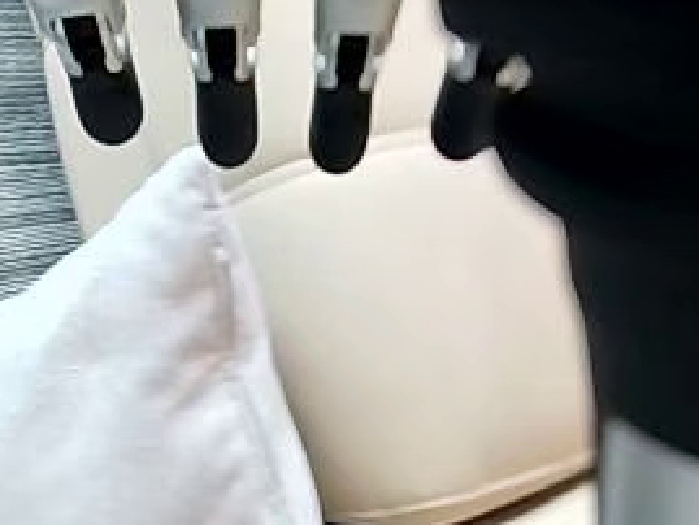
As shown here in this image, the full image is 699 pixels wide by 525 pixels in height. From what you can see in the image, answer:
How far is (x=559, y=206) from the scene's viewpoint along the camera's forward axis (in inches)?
2.65

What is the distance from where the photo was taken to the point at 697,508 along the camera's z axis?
0.06 metres

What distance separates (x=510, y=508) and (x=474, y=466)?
0.04m

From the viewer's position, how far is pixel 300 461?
374mm

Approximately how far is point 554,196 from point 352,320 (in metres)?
0.35

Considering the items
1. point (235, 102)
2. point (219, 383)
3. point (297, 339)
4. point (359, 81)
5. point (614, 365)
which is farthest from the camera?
point (297, 339)

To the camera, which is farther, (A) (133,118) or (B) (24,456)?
(B) (24,456)

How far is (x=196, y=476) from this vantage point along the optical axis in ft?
1.18

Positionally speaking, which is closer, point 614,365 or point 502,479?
point 614,365

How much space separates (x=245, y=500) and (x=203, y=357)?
6.8 centimetres

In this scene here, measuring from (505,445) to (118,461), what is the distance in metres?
0.20

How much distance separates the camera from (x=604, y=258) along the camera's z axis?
0.213 feet

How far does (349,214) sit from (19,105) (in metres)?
0.42

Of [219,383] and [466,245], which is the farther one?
[466,245]

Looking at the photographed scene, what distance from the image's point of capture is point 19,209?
68.9cm

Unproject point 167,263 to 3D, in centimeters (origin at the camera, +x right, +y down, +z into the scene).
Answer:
(-8.0, 0.1, 35.7)

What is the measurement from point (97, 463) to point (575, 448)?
0.854 ft

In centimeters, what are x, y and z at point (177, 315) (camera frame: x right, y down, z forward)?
(-7.5, 2.4, 35.5)

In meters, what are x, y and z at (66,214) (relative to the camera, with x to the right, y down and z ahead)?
(-0.247, -0.042, 0.710)

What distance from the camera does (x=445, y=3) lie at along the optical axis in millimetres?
75

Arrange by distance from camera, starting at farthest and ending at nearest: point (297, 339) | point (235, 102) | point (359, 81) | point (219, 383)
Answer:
point (297, 339), point (219, 383), point (235, 102), point (359, 81)

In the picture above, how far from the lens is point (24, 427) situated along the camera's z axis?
1.281 ft

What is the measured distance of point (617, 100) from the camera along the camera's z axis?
0.06 m
